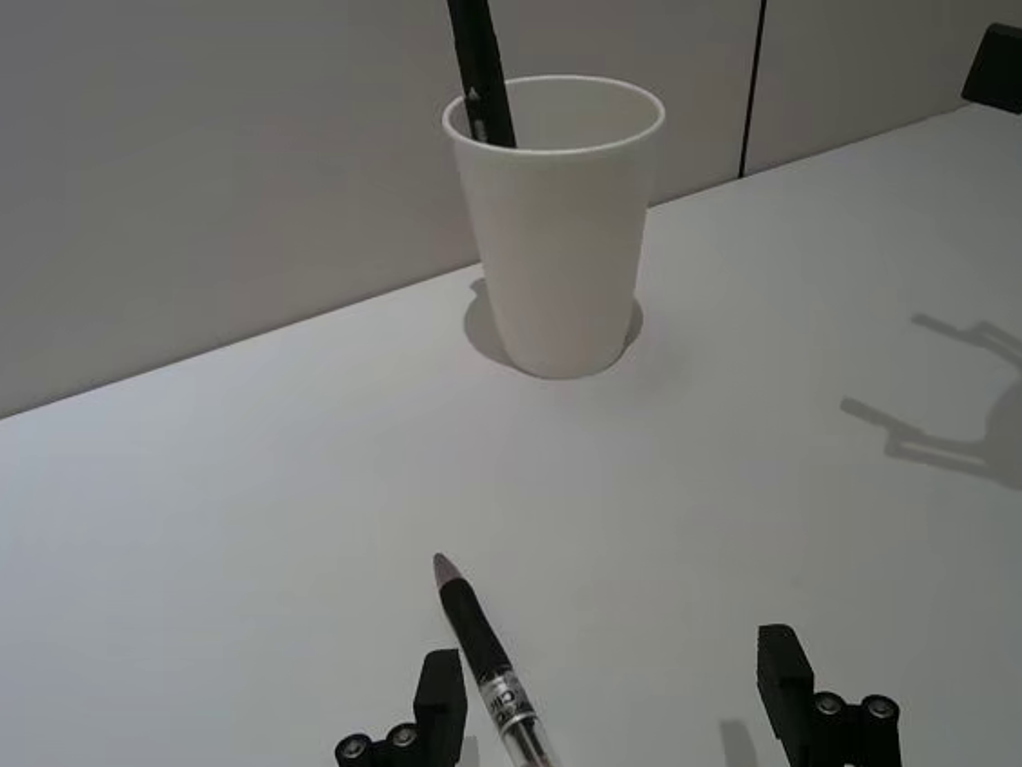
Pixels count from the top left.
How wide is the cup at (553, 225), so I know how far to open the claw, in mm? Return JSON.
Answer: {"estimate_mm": 74}
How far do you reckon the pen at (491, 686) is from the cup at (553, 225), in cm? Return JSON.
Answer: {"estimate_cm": 16.8}
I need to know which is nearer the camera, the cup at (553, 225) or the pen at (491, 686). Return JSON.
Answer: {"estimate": "pen"}
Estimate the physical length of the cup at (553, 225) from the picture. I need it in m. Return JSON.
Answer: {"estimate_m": 0.128}
